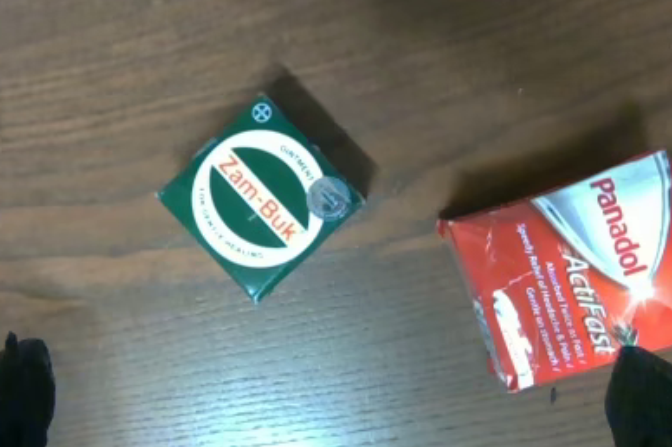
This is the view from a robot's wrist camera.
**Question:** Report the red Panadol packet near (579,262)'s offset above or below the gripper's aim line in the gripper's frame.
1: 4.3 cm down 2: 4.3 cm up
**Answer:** 1: 4.3 cm down

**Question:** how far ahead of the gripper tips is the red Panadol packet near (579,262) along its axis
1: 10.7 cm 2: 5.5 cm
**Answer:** 1: 10.7 cm

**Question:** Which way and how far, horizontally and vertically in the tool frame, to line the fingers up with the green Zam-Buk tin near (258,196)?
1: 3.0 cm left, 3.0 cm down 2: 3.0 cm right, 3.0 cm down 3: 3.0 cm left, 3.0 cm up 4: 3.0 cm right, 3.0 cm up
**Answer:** 1: 3.0 cm left, 3.0 cm down

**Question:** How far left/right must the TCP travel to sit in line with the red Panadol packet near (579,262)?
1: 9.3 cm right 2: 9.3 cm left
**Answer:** 1: 9.3 cm right

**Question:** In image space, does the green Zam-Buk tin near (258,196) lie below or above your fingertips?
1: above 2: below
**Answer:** 1: above

